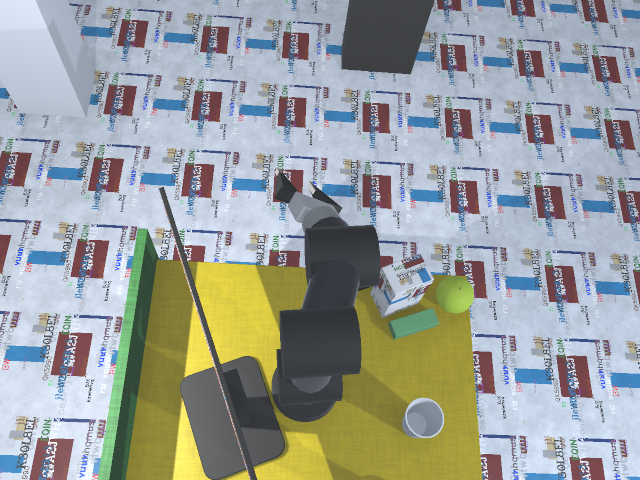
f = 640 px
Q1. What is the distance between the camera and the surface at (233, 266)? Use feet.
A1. 5 ft.

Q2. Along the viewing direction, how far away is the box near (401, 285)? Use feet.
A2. 4 ft.

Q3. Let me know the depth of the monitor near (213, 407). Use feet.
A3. 4 ft.

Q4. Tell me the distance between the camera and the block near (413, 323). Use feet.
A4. 5 ft.

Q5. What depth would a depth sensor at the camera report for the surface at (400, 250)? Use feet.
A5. 8 ft.

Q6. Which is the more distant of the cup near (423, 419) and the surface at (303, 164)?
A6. The surface at (303, 164).

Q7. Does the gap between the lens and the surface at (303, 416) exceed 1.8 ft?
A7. Yep.

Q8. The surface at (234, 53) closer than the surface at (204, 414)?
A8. Nope.

